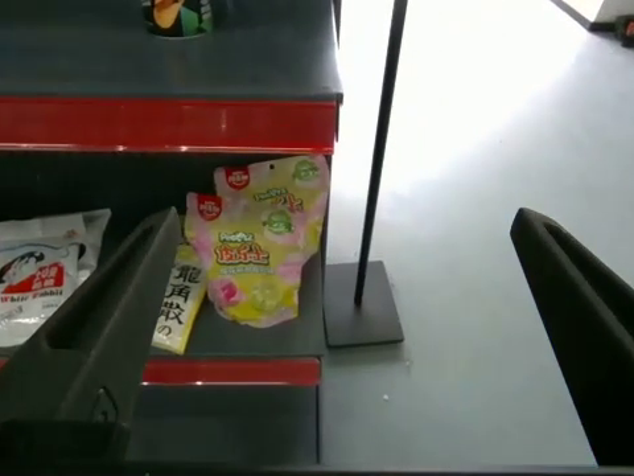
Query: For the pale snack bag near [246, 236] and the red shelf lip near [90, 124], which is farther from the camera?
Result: The pale snack bag is further.
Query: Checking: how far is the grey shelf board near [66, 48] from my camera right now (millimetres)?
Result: The depth is 397 millimetres.
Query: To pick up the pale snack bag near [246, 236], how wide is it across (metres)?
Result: It's about 0.150 metres across.
